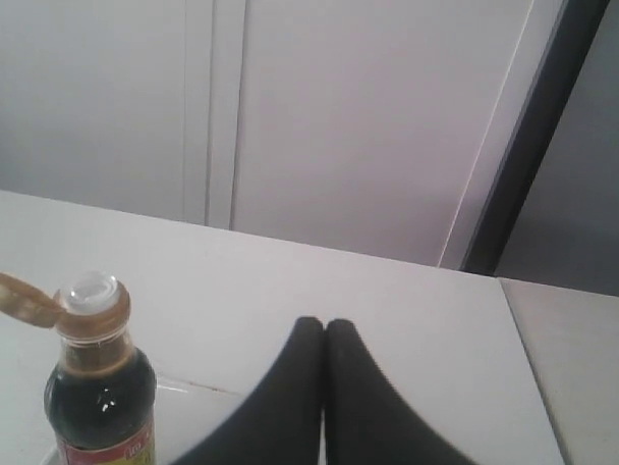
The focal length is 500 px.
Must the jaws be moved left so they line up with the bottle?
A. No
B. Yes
B. Yes
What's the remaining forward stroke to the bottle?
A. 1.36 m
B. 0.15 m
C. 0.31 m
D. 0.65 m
B. 0.15 m
